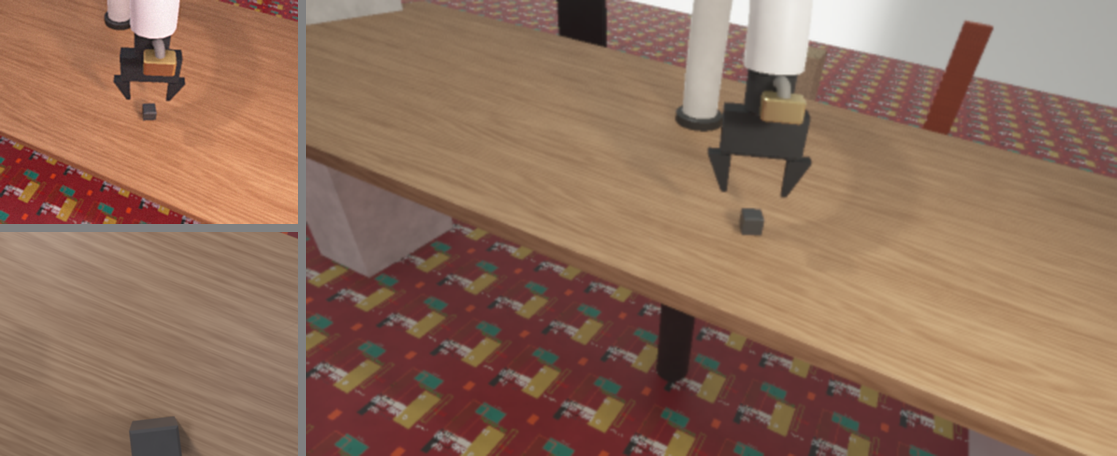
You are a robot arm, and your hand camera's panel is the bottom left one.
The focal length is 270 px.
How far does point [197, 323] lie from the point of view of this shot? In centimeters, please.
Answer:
17.8 centimeters from the camera.
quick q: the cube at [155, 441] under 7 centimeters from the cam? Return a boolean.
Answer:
false
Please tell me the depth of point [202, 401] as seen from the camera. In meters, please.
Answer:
It's roughly 0.175 meters from the lens.
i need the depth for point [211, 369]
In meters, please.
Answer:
Depth: 0.176 meters.
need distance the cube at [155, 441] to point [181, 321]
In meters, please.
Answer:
I get 0.076 meters.
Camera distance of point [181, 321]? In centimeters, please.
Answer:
It's about 17.8 centimeters away.
